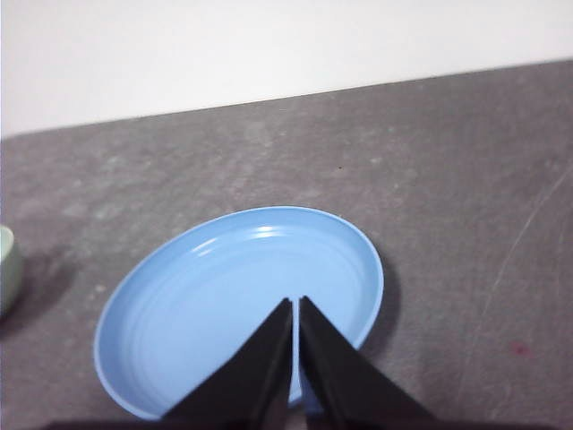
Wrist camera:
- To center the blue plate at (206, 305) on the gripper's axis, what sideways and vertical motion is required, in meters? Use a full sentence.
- In the end effector's frame, pointing the fingers straight at the blue plate at (206, 305) calls for a shift of 0.067 m left and 0.104 m down.
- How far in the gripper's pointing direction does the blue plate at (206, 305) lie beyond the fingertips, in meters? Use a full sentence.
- The approach-axis offset between the TCP and the blue plate at (206, 305) is 0.156 m.
